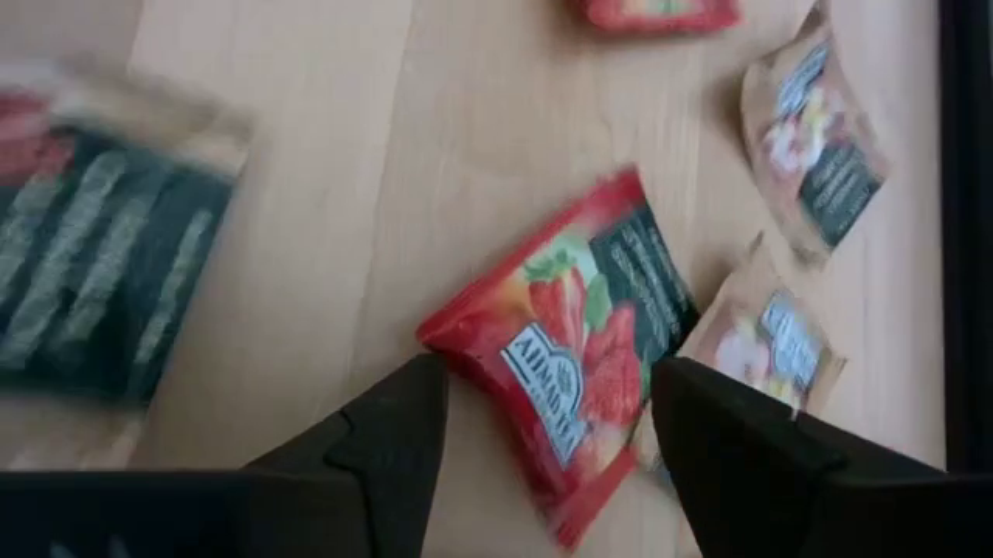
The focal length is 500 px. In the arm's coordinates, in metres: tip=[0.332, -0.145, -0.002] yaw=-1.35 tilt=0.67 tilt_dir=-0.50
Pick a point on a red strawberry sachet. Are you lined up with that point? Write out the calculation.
Red strawberry sachet: at (573, 349)
Where the gripper would land if lowered vertically: (548, 366)
Gap right in the image ≈ 0.005 m
Gap up in the image ≈ 0.004 m
Image right, in the arm's axes = (cos(yaw), sin(yaw)) = (cos(-1.35), sin(-1.35)) = (0.219, -0.976)
Image up, in the arm's axes = (-sin(yaw), cos(yaw)) = (0.976, 0.219)
Move = gap right × image right + gap up × image up = 0.005 × (0.219, -0.976) + 0.004 × (0.976, 0.219) = (0.005, -0.004) m
Goal = tip + move = (0.332, -0.145) + (0.005, -0.004) = (0.337, -0.149) m
Distance to move = √(0.005² + (-0.004)²) = 0.006 m
Lined up (within 0.02 m)? 0.006 < 0.02, so yes
